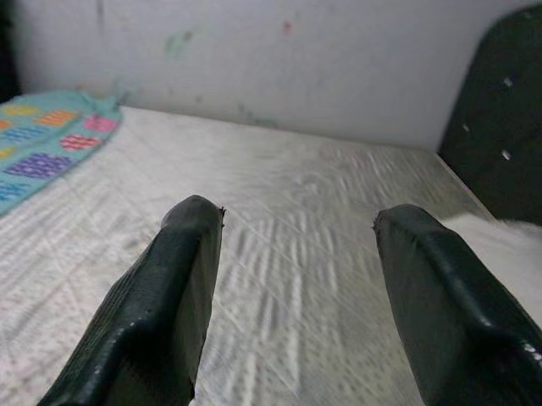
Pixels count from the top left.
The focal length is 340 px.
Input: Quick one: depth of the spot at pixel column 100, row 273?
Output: about 0.645 m
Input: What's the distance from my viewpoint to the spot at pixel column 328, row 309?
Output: about 0.641 m
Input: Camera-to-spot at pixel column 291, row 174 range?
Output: about 1.110 m
